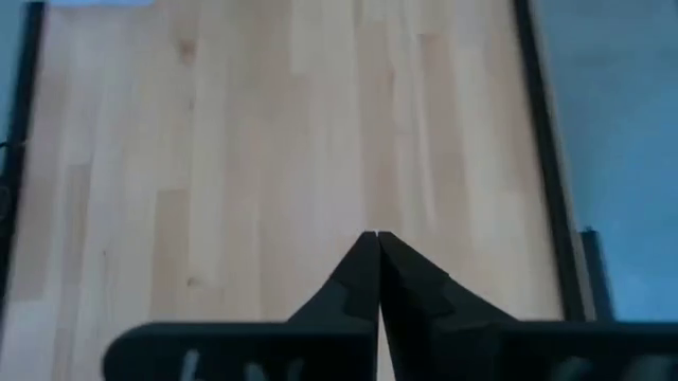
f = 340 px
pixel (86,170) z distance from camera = 47.4 centimeters
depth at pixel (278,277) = 45.0 centimeters
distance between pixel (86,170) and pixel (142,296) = 19.4 centimeters
